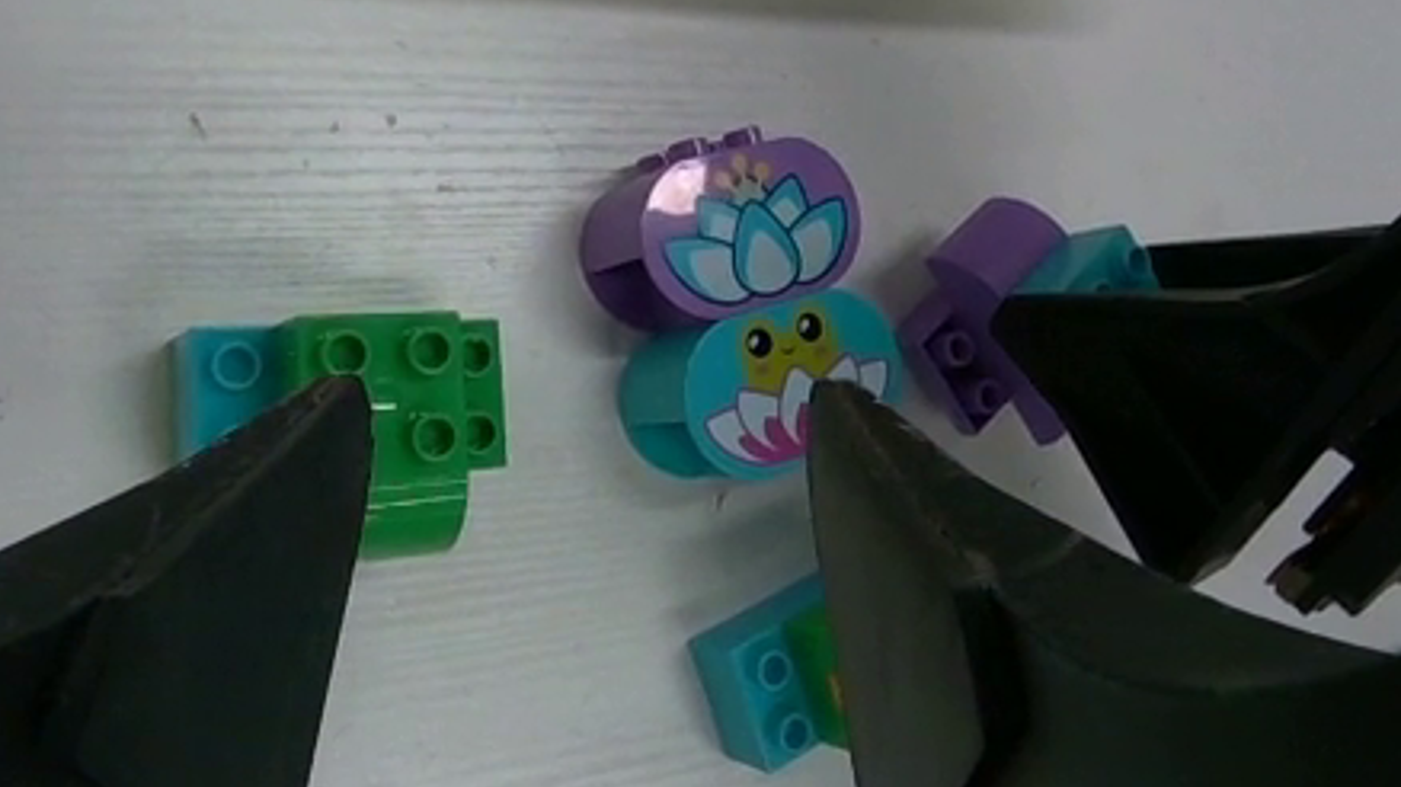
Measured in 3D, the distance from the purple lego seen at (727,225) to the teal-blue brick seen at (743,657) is 10.2 cm.
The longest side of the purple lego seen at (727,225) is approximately 6.8 cm.
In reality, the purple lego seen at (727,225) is 4.2 cm wide.
